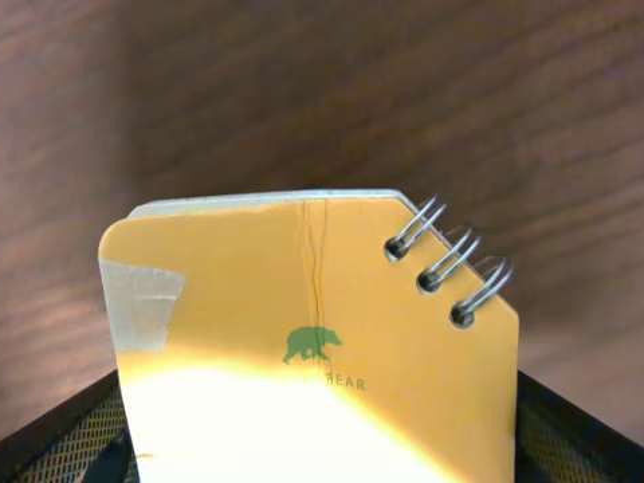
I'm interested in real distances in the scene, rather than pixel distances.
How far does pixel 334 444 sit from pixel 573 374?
0.231ft

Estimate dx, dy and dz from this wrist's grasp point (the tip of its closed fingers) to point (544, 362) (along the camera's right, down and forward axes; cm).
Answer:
(5.8, -0.3, 1.7)

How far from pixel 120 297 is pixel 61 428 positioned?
0.024 metres

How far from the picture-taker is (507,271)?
0.347ft

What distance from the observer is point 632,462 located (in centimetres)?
5.5

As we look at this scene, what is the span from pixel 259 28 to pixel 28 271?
0.082m

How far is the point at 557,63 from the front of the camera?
0.094m

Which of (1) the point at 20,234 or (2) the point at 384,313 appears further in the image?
(1) the point at 20,234

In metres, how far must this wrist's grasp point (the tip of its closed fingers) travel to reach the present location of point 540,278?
0.061

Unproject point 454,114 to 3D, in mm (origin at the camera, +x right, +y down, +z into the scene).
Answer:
(30, -28, 97)

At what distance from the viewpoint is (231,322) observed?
0.268 feet

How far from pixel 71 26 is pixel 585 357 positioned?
0.145 m

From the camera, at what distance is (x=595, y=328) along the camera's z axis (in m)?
0.109

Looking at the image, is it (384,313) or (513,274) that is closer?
(384,313)

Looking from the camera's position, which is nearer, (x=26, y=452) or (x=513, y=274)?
(x=26, y=452)

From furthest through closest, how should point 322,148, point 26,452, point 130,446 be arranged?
1. point 322,148
2. point 130,446
3. point 26,452

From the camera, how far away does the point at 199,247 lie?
81mm

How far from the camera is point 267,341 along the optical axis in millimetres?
82

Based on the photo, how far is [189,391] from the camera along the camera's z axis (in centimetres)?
8.2

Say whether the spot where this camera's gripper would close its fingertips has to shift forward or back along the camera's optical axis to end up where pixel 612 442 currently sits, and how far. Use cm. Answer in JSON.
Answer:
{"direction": "back", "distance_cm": 3.5}

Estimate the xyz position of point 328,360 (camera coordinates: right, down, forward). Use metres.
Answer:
(0.001, 0.022, 0.082)

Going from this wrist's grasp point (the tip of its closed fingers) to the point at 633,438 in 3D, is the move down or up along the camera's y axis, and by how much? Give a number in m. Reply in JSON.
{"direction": "down", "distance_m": 0.019}

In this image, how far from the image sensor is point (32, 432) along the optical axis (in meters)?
0.063

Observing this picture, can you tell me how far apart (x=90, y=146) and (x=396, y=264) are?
0.075 metres

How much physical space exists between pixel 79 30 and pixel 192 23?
0.025m

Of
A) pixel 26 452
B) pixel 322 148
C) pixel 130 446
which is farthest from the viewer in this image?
pixel 322 148

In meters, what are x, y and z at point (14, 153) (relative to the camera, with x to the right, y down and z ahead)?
(-0.072, -0.021, 0.100)
